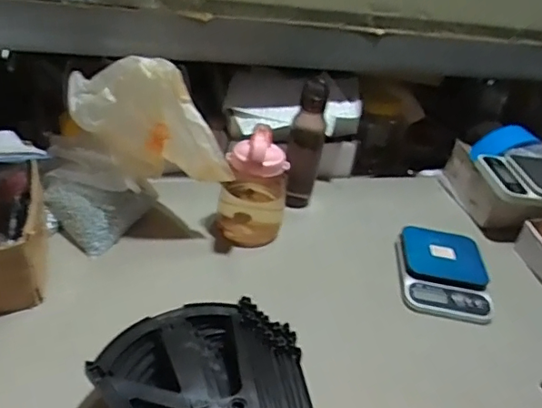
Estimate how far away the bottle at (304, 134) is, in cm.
104.4
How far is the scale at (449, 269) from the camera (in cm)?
93.9
